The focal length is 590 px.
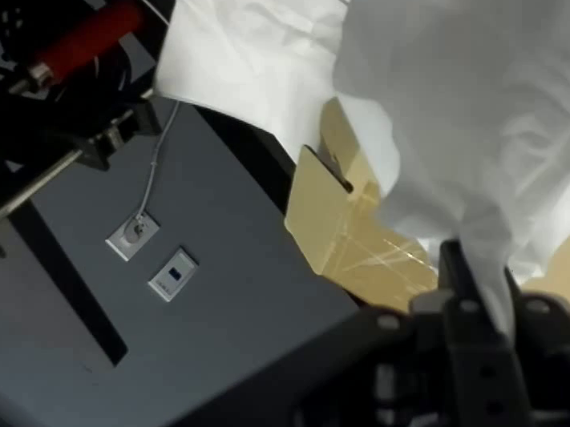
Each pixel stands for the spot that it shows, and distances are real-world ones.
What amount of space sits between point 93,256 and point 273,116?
1.204 metres

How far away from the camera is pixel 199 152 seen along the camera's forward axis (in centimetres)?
158.0

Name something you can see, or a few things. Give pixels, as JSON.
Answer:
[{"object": "tissue", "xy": [483, 101]}]

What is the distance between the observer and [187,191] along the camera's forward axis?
1.557 m

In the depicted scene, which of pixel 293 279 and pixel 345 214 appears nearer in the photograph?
pixel 345 214

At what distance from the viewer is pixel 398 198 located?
0.157 meters

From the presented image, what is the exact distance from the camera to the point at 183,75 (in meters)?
0.341

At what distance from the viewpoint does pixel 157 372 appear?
1.526 m

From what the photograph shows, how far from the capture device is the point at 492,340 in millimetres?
108

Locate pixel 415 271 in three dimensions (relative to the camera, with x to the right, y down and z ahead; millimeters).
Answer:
(63, 28, 277)

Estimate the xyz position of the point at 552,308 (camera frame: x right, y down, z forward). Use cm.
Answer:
(5.8, 2.1, 12.1)

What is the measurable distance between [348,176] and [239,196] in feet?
4.518

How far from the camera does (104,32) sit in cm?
39.2

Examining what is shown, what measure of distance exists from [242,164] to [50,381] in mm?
689

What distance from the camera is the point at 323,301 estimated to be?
5.673 ft

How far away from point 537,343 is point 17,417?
154.7 centimetres

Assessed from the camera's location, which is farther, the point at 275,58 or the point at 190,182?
the point at 190,182

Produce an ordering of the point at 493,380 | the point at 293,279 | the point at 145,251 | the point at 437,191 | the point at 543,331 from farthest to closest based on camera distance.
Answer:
the point at 293,279 > the point at 145,251 > the point at 437,191 > the point at 543,331 > the point at 493,380
